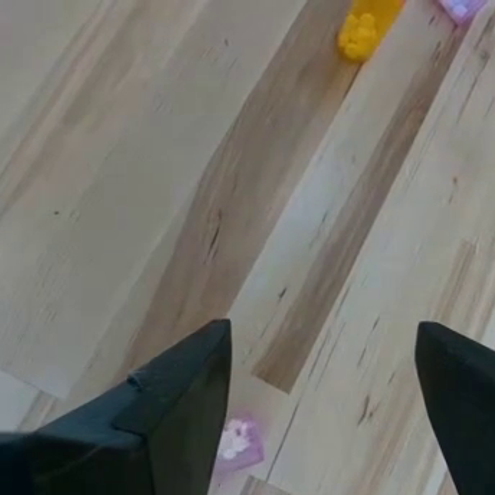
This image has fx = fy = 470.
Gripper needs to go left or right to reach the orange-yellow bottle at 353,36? It's right for the orange-yellow bottle at 353,36.
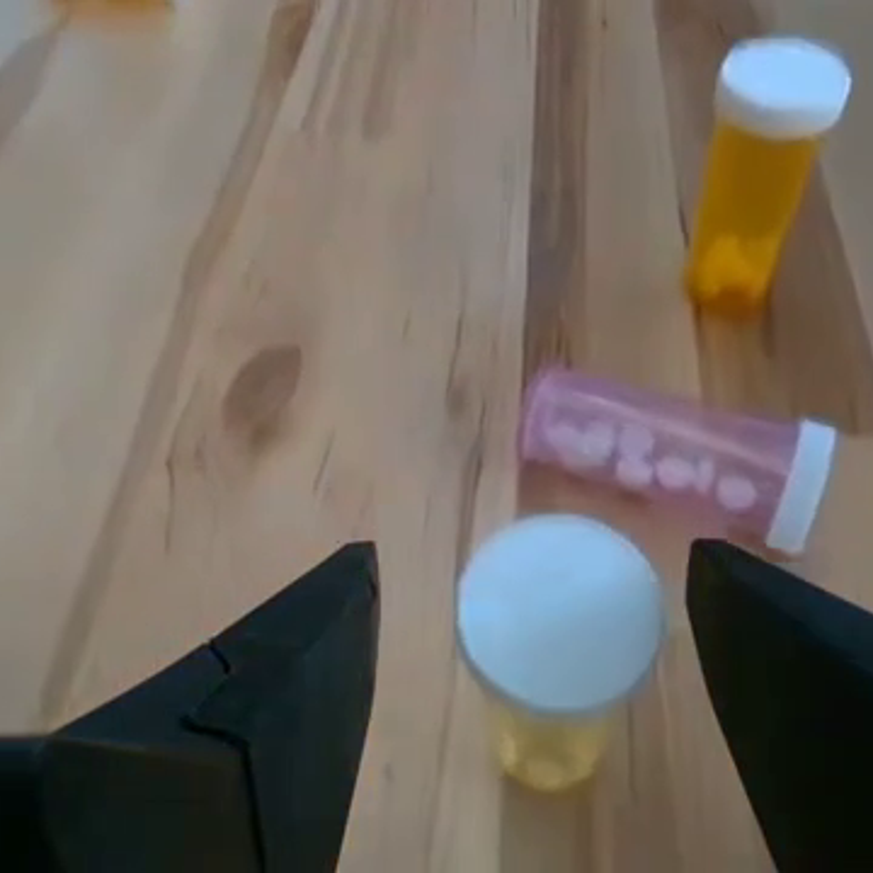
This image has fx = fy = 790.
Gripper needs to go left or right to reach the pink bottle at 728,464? It's right for the pink bottle at 728,464.
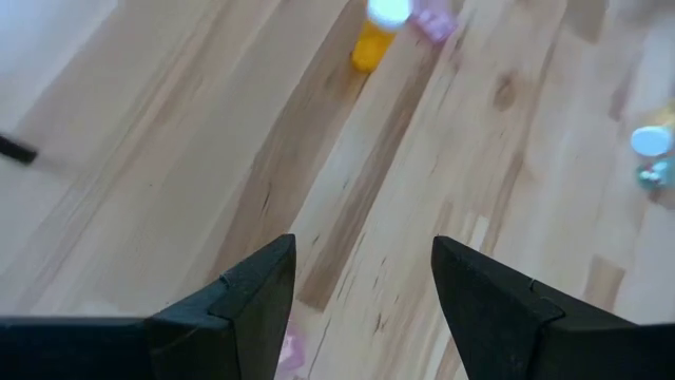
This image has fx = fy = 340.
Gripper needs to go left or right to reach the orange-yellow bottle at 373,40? It's right for the orange-yellow bottle at 373,40.
